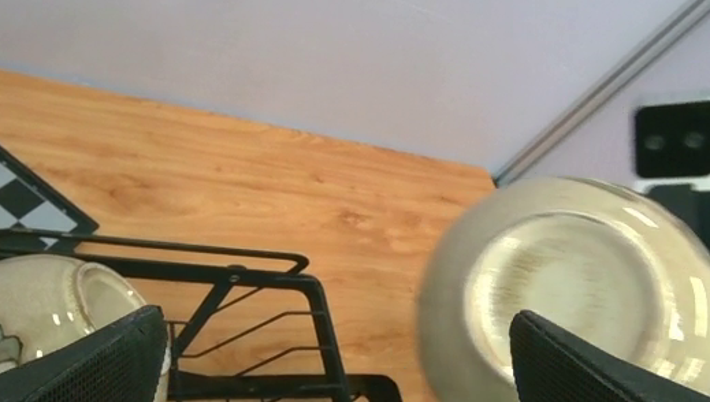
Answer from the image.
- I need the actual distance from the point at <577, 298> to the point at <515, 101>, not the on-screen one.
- 82.7 cm
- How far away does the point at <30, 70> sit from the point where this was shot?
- 65.3 cm
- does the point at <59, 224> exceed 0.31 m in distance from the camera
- yes
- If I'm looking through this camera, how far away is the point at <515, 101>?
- 96.6 cm
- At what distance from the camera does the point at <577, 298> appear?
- 18.3 cm
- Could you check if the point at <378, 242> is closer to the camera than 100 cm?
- yes
